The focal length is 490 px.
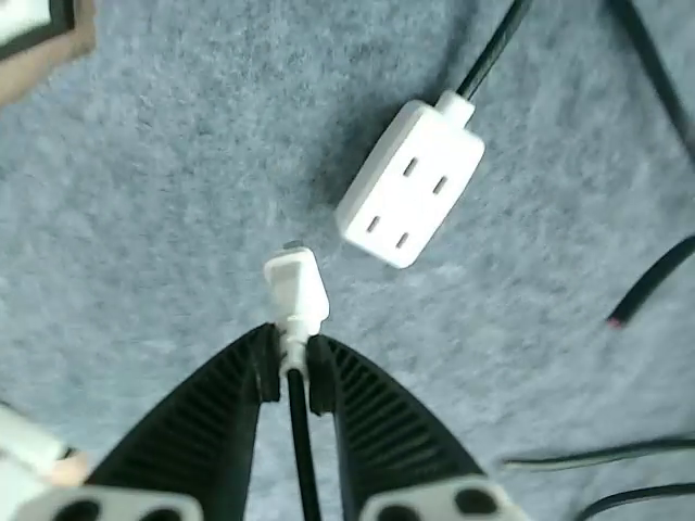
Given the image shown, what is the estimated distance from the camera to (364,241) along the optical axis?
6.92 inches

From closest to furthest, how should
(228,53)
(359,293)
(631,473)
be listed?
(228,53) → (359,293) → (631,473)

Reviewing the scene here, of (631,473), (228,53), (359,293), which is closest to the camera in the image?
(228,53)

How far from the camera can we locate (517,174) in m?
0.206

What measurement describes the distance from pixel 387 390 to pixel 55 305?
0.152 meters

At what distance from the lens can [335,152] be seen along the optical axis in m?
0.189

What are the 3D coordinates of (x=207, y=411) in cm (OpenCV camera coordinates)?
(-2.6, 3.1, 9.7)

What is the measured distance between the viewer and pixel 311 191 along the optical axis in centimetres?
19.3

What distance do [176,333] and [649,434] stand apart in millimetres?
263

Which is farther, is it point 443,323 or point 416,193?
point 443,323

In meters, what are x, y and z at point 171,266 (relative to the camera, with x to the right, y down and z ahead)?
(-0.067, 0.004, 0.196)

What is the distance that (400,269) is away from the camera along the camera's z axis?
0.213 m

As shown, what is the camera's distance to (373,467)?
0.085 metres

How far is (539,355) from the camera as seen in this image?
242 millimetres

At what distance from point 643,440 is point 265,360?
0.861 ft

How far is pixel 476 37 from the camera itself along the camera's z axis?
0.597ft

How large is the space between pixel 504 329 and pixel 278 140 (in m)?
0.137

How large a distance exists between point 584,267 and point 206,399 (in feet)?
0.626

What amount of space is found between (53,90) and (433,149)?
0.128 meters

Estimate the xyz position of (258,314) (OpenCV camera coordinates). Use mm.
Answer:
(-35, 25, 210)

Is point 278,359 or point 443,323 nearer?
point 278,359

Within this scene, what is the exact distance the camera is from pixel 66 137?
0.171m

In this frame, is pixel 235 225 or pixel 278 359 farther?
pixel 235 225
